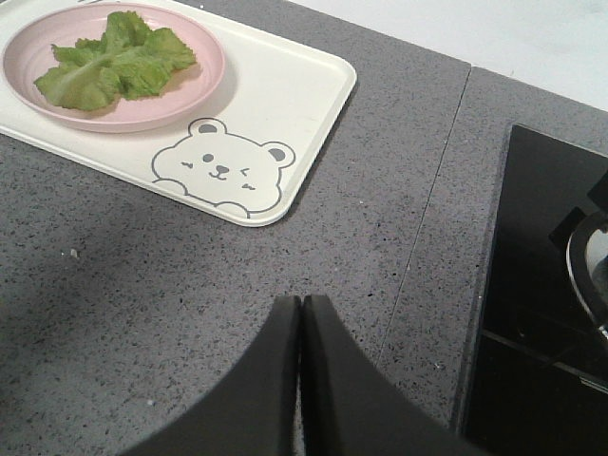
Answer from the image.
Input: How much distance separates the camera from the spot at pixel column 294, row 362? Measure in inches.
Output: About 3.5 inches from the camera.
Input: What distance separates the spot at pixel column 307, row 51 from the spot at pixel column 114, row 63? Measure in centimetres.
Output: It's about 21.1 centimetres.
